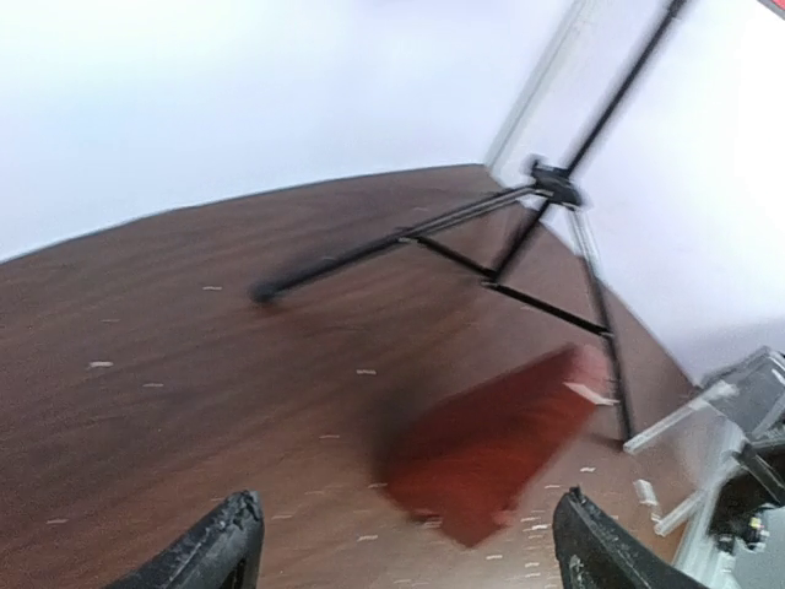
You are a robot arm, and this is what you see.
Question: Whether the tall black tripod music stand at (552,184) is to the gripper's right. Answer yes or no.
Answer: yes

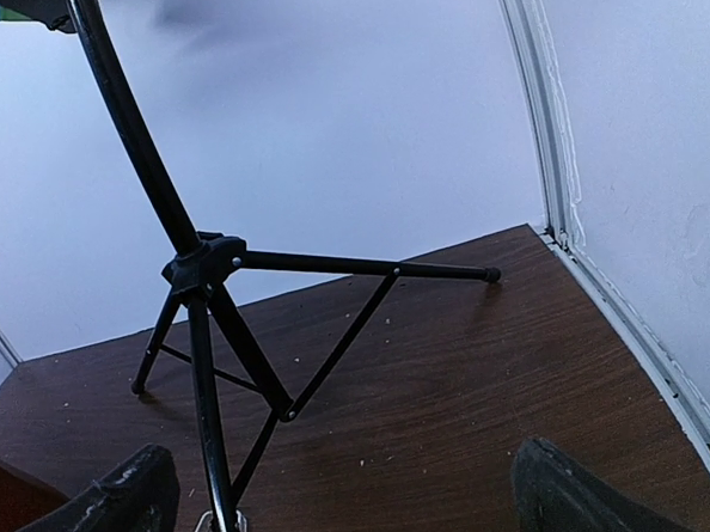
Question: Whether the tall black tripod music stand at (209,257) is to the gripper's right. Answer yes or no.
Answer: no

